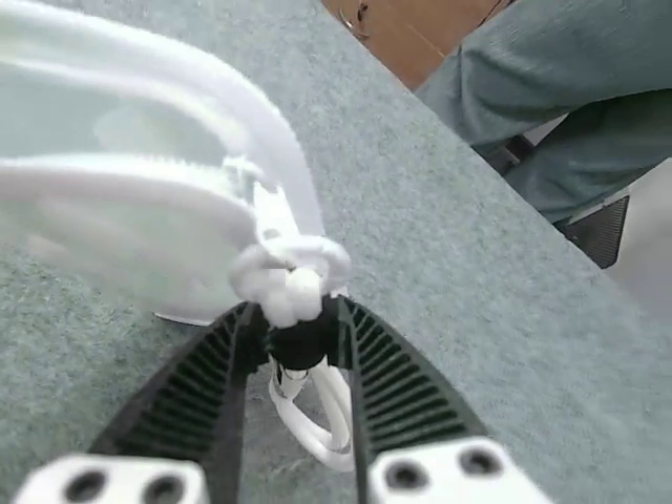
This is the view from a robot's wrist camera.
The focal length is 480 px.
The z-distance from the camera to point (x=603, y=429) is 40.4 centimeters.
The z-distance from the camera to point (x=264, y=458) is 28.1 centimeters.
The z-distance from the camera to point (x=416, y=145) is 46.2 centimeters.
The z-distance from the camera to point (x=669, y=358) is 48.1 centimeters.
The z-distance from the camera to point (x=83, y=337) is 26.7 centimeters.
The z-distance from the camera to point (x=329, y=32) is 47.9 centimeters.
